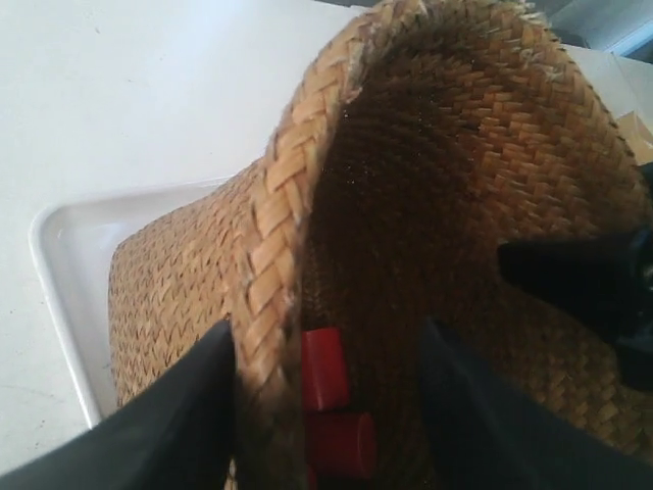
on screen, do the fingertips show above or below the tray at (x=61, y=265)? below
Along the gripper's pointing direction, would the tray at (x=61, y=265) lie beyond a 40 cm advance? nope
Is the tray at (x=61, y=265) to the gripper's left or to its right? left
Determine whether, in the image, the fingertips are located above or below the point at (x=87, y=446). above
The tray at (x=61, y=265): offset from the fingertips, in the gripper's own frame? 17.4 cm left, 7.1 cm down, 20.0 cm forward
